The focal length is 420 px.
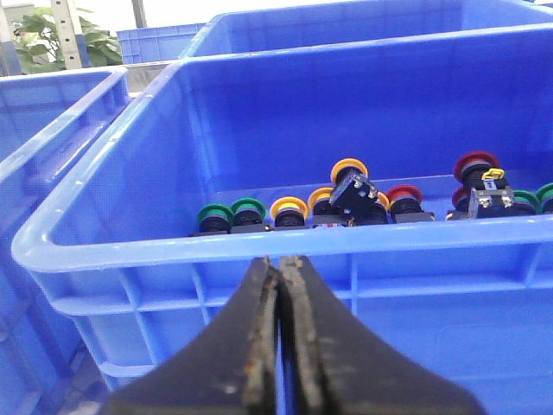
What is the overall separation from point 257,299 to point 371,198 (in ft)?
1.003

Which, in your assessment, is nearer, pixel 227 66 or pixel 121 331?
pixel 121 331

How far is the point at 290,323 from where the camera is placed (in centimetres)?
9.2

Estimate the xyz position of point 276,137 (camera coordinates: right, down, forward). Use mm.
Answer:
(-1, -59, 480)

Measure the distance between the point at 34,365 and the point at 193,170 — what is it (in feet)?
0.740

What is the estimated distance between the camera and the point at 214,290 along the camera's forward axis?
0.186 meters

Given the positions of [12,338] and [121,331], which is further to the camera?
[12,338]

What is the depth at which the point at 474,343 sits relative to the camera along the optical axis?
20.4cm

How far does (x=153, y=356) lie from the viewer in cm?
20.3

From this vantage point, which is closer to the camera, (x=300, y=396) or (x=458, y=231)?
(x=300, y=396)

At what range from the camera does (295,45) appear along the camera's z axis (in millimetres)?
722

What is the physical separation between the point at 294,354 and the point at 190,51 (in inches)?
18.11

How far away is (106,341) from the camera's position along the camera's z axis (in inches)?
8.11

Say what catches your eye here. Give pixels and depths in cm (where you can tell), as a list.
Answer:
- crate (285, 247): 16.9 cm
- leafy green plant (53, 35)

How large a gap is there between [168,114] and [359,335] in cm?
34.1

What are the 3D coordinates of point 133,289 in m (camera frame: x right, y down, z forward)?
(-0.061, 0.042, 0.183)

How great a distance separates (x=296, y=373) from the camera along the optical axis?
77 mm

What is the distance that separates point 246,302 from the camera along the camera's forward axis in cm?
9.1
